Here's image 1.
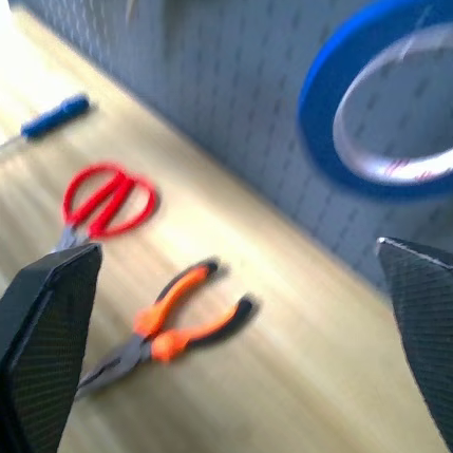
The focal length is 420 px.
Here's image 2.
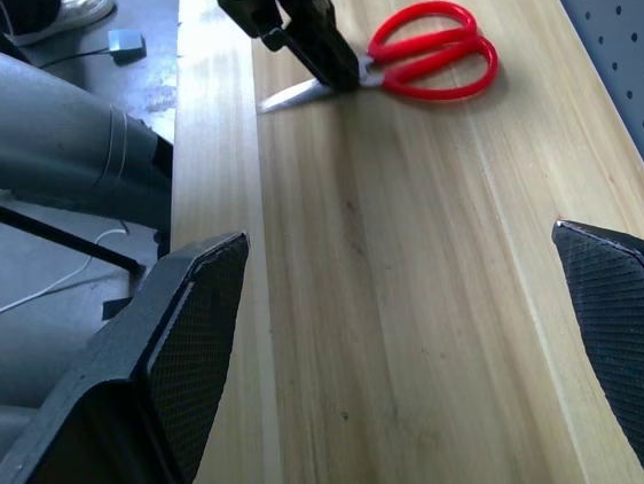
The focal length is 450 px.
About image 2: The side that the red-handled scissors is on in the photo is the right.
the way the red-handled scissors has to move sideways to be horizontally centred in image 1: right.
